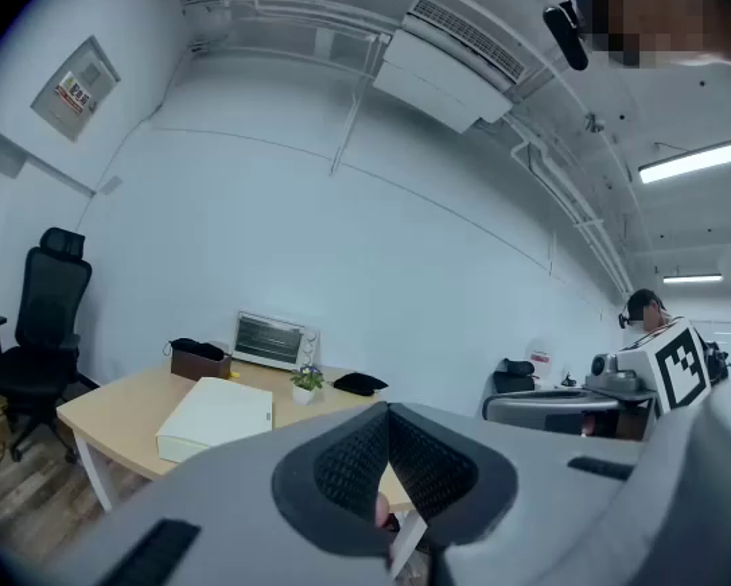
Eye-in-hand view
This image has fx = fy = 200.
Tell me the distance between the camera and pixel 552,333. 6.3 ft
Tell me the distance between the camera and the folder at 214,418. 1.2 ft
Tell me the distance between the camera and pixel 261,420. 1.4 ft
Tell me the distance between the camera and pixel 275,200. 4.0 ft
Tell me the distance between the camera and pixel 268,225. 4.0 ft
